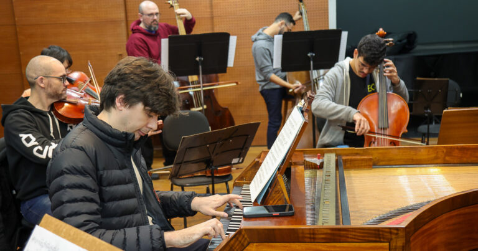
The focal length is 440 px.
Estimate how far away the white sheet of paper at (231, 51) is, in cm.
443.4
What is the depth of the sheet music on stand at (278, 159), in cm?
158.7
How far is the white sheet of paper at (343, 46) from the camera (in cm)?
458.2
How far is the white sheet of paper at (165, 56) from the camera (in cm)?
400.4
